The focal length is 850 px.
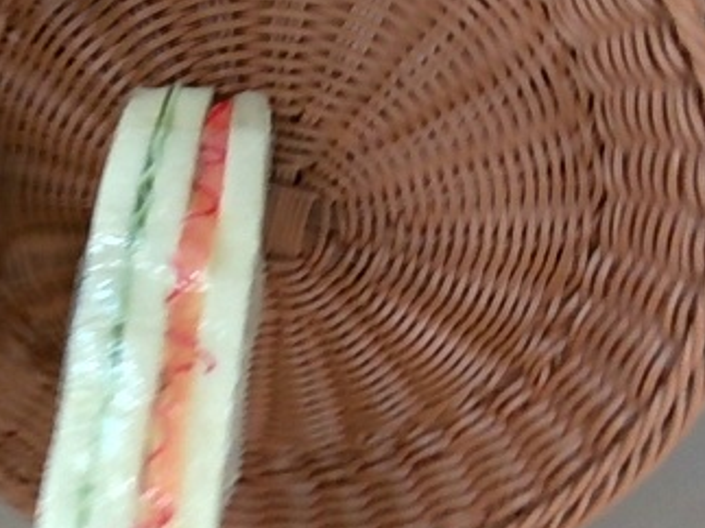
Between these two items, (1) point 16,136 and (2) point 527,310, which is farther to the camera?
(2) point 527,310

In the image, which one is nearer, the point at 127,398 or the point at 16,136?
the point at 127,398

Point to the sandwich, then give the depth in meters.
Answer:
(162, 361), 0.238 meters

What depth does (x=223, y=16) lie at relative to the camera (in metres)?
0.272

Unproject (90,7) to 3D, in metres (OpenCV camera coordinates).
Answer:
(-0.086, -0.084, 0.270)

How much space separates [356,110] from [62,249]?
120 millimetres

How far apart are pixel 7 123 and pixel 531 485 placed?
226mm

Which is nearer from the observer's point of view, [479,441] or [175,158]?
[175,158]

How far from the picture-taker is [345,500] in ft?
1.107

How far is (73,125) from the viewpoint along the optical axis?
285mm

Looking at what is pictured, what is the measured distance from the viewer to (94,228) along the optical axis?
250 mm

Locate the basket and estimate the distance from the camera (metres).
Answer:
[507,153], 0.290 metres

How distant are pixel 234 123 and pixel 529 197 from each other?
0.105 metres

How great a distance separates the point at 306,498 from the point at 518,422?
89mm

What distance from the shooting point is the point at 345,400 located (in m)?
0.334

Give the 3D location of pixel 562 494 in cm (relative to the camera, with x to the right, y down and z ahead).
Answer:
(7.1, 7.9, 30.1)

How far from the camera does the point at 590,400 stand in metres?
0.304

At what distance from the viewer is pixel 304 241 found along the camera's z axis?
30.5 centimetres

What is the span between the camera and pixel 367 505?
0.335 metres
